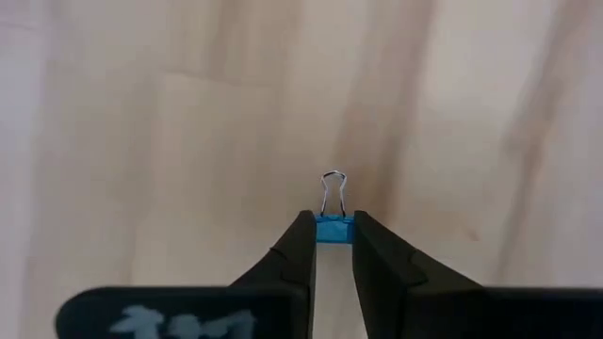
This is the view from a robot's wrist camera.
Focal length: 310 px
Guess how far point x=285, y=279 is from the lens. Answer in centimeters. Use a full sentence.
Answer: Along the camera's viewing axis, point x=285, y=279 is 6.0 cm out.
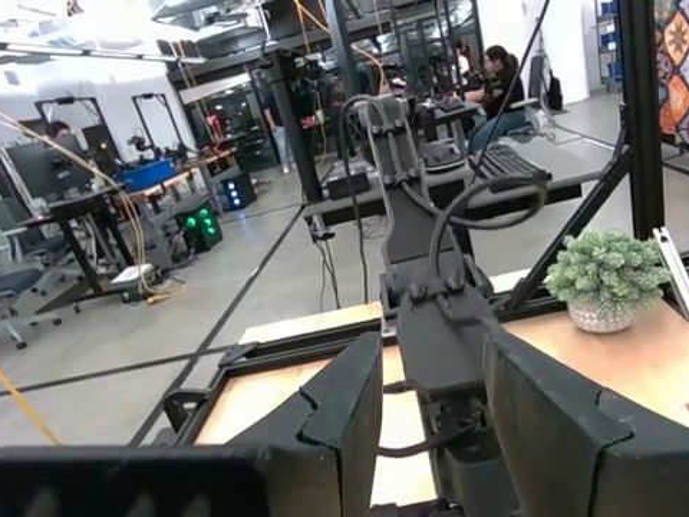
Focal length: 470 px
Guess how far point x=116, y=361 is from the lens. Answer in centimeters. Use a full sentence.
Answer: Along the camera's viewing axis, point x=116, y=361 is 314.0 cm out.
